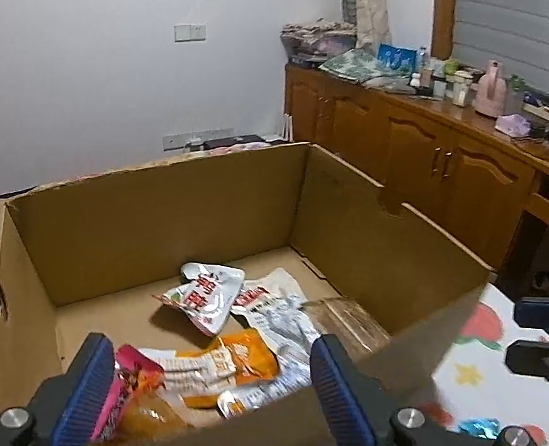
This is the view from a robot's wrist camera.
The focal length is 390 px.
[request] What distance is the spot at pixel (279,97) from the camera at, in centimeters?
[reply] Roughly 229.8 centimeters from the viewpoint.
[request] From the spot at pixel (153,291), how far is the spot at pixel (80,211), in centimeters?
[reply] 11.0 centimeters or so.
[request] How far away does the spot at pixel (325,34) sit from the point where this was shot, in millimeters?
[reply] About 1899 millimeters.
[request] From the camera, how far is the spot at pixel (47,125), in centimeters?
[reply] Roughly 165.3 centimeters.
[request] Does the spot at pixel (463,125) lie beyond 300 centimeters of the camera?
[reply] no
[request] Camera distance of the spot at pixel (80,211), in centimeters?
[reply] Close to 30.4 centimeters.
